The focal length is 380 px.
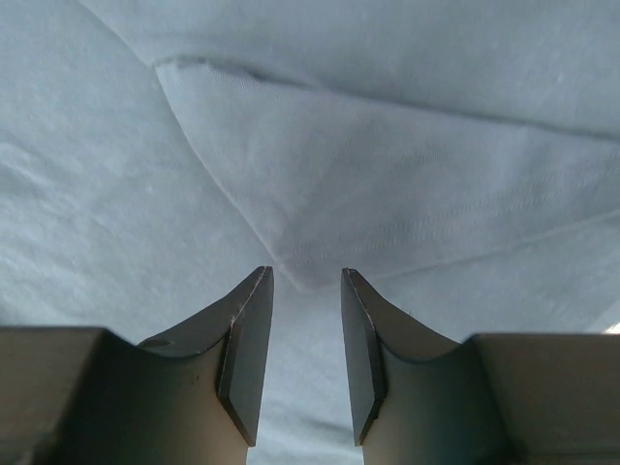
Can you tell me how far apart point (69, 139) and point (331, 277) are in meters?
0.134

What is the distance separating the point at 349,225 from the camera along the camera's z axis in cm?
17.1

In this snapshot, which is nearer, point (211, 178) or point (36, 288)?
point (211, 178)

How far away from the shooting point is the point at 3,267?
0.190 metres

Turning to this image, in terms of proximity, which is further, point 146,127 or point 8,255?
point 8,255

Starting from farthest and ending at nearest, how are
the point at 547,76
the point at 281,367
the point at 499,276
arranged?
the point at 281,367 > the point at 499,276 > the point at 547,76

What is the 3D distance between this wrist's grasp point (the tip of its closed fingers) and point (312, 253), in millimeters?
29

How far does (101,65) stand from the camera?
0.157 meters

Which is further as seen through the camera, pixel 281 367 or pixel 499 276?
pixel 281 367

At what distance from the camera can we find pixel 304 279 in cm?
18.2

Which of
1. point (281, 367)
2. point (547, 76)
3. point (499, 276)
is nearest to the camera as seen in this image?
point (547, 76)

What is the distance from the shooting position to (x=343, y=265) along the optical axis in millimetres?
177

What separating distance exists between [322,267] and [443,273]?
5.7 cm

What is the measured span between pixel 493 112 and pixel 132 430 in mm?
163

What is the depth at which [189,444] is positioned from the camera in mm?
61

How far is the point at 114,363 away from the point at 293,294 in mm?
147

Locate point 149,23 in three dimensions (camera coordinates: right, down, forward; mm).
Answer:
(-65, -84, 151)

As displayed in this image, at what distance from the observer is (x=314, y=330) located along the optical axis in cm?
19.0

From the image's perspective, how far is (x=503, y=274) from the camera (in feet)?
0.576

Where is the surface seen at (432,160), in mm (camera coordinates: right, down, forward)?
(52, -31, 161)

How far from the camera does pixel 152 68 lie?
156 mm

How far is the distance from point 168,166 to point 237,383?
0.383 feet

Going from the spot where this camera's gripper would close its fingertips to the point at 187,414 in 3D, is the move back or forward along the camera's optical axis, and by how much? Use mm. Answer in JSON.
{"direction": "back", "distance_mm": 92}

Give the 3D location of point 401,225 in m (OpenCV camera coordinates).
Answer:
(0.040, -0.003, 0.170)

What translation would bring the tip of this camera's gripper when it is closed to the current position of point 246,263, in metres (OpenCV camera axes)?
(-0.028, -0.003, 0.032)

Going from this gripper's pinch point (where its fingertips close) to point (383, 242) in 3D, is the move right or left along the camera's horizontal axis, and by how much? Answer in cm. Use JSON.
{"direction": "right", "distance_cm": 3.5}

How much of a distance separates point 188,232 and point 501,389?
16.4 centimetres
